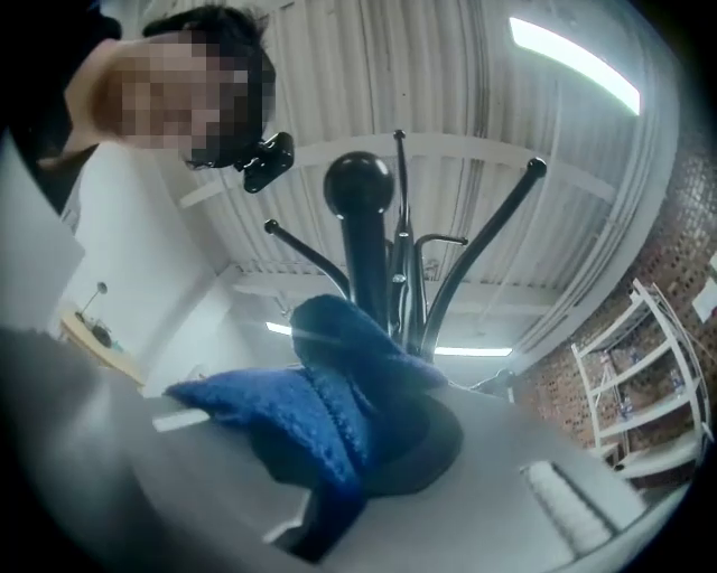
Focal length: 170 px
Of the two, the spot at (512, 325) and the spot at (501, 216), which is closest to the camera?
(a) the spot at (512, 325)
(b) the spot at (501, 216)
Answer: (b) the spot at (501, 216)
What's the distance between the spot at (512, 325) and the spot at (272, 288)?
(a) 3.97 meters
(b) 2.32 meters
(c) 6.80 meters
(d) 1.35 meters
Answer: (a) 3.97 meters
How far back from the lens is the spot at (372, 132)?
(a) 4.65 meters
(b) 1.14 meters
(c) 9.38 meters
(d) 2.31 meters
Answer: (b) 1.14 meters
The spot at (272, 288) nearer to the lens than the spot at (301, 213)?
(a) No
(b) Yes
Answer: (a) No
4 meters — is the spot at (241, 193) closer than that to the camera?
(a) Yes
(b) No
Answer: (a) Yes
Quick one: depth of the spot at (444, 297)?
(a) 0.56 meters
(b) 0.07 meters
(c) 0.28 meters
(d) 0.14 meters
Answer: (d) 0.14 meters
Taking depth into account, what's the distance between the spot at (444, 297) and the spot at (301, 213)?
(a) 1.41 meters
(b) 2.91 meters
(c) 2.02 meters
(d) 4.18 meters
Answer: (c) 2.02 meters
